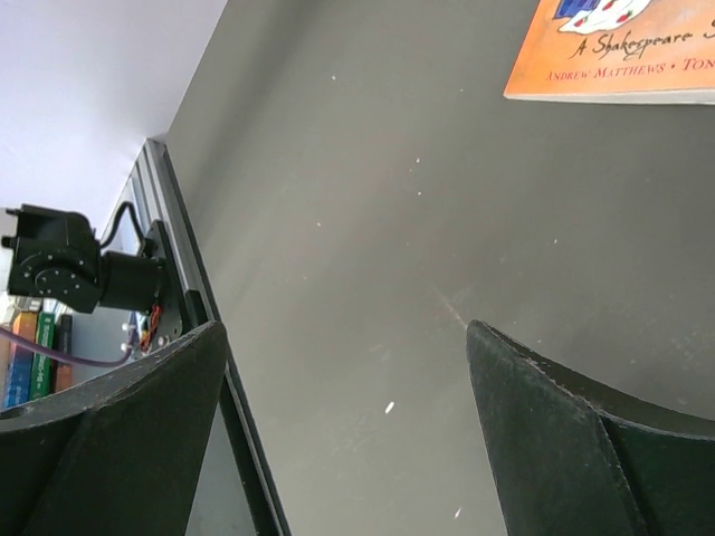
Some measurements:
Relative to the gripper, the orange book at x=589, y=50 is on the right.
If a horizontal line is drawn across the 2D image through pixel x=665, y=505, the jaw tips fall above it.
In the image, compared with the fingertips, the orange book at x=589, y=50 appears higher.
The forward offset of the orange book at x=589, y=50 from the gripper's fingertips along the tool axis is 11.6 cm.
